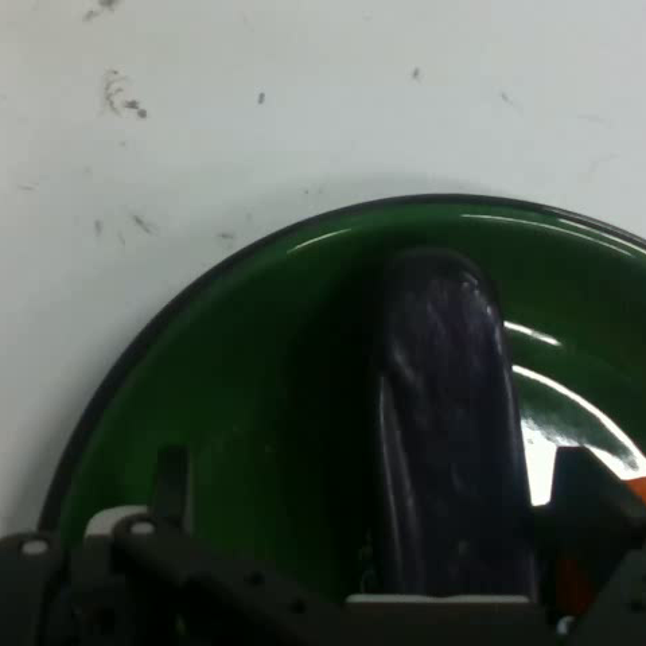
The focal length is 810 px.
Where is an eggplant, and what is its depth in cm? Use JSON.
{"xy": [448, 431], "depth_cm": 19.4}
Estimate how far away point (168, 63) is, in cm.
27.0
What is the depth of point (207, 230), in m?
0.254
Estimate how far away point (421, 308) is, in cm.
20.3
